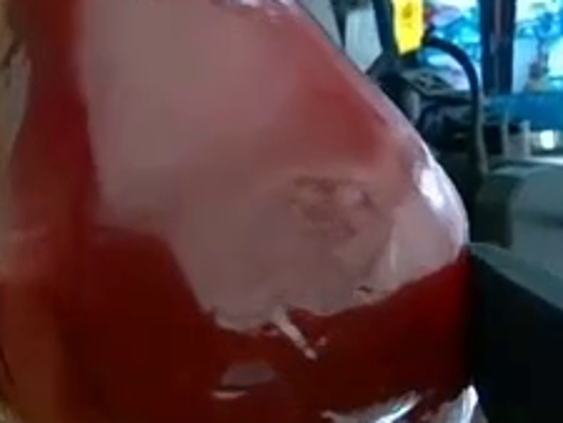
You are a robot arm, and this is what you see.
Query: What's the depth to the apple at pixel (191, 236)? (in inches) Number only.
Result: 3.3
Query: Give me the depth of the point at (263, 178). (in inches) Number only.
Result: 3.5
Query: What's the z-distance of the point at (524, 76) from the camera? (in inches) Number only.
Result: 62.2
Query: Are the camera and the point at (546, 63) separated by more than 87 inches? Return a boolean.
Result: false
Query: Camera-to-point at (88, 186) range? (in inches) Number only.
Result: 3.2
Query: Need to know the nearer one: the point at (501, 309) or the point at (524, 91).
Result: point at (501, 309)
